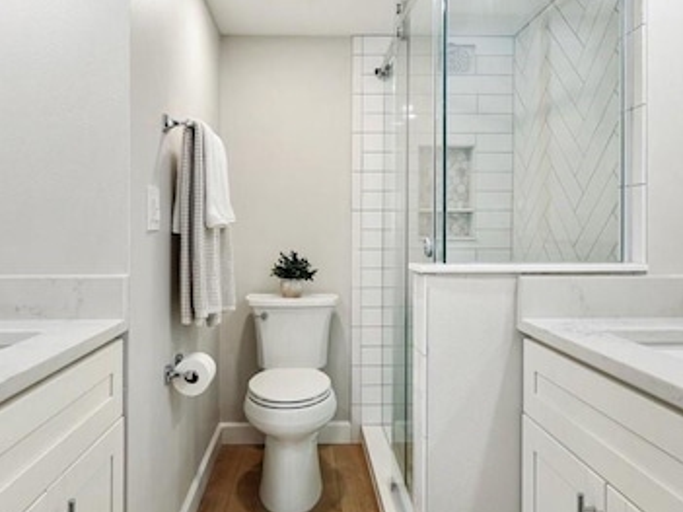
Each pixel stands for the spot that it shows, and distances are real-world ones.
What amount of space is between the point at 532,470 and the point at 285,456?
124 centimetres

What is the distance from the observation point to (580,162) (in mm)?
1795

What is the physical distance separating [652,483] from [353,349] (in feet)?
7.82

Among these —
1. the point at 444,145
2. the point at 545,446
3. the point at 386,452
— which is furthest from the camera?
the point at 386,452

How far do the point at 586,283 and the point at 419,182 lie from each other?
2.66 ft

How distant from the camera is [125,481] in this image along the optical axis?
5.02 feet

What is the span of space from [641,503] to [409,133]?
5.71 feet

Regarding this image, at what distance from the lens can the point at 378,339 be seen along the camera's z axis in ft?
10.8

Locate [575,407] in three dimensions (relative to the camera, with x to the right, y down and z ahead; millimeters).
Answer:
(472, 309, 1226)

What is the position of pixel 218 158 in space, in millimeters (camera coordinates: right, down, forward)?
(-448, -351, 2224)

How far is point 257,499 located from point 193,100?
1701 mm

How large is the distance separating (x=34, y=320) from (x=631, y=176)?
62.4 inches

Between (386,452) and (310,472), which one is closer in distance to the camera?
(310,472)

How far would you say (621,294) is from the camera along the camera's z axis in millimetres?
1555

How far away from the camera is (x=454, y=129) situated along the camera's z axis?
1772 millimetres

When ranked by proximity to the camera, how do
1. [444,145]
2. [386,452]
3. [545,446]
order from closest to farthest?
1. [545,446]
2. [444,145]
3. [386,452]

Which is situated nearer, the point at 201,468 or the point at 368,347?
the point at 201,468

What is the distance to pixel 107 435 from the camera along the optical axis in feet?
4.64

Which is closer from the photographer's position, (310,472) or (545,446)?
(545,446)

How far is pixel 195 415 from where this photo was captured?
2.52m

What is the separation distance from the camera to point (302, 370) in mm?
2740

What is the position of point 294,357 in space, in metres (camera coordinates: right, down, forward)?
(-0.24, 0.51, 3.02)

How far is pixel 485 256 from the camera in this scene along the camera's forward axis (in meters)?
1.67
